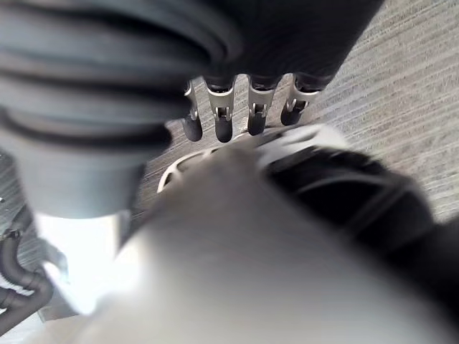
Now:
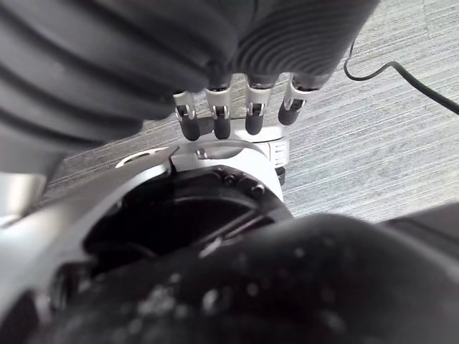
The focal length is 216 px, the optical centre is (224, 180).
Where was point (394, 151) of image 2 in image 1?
[432, 145]
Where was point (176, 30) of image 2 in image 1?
on the gripper
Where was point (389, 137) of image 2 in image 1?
[422, 128]
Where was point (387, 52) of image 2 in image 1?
[406, 30]
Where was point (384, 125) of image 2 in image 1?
[413, 116]
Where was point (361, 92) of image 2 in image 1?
[376, 81]
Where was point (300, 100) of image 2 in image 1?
on the gripper
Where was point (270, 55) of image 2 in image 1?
on the gripper
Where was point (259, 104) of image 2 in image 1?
on the gripper
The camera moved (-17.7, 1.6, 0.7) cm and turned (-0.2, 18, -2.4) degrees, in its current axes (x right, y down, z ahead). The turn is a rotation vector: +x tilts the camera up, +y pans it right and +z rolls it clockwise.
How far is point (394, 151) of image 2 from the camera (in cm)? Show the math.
Same point in image 1: (432, 145)
Lens distortion: small
Without the rotation = (432, 145) rotated by (0.2, -18, 2.4) degrees = (330, 157)
Disparity in x = 330 - 394 = -64 px
Pixels from centre = 330 - 224 = 106 px
Depth = (focal length * move right - pixels from centre * move ahead) / disparity = (216 * (-17.7) - 106 * 0.7) / (-64) = (-3823.2 - 74.2) / (-64) = -3897.4 / (-64) = 60.9 cm
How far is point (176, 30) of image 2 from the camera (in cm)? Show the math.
Same point in image 1: it moves with the camera, so can't triangulate
Estimated depth ≈ 4.0 cm
